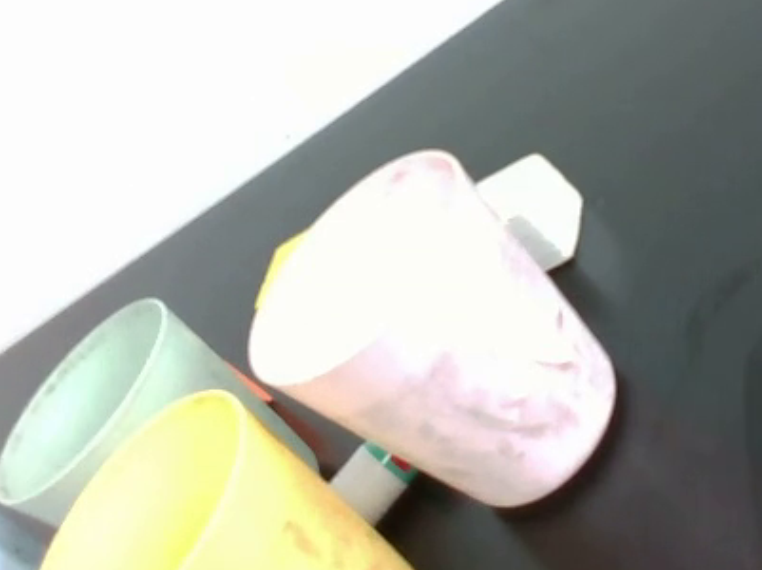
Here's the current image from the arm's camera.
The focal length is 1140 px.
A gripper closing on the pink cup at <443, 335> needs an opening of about 6cm.
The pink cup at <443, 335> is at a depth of 24cm.
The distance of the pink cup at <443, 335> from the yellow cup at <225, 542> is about 6cm.
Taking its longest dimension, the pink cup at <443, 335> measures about 9cm.
